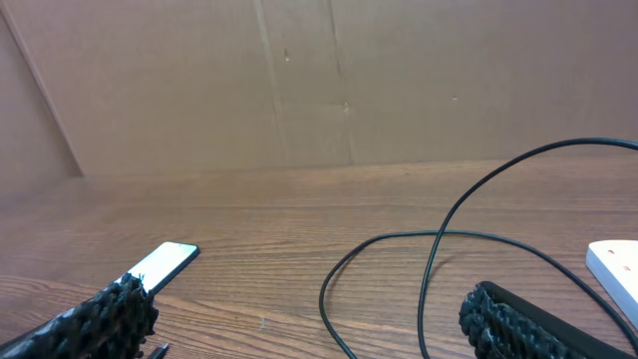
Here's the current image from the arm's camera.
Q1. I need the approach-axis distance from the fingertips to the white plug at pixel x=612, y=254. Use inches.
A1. 6.5 in ahead.

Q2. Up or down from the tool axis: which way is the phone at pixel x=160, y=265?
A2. It's down.

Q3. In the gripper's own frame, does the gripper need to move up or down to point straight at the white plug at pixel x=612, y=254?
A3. It's down.

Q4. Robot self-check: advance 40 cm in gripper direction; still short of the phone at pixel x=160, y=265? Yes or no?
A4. No

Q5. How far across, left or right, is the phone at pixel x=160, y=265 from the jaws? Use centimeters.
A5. 21.5 cm left.

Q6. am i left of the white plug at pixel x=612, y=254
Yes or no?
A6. Yes

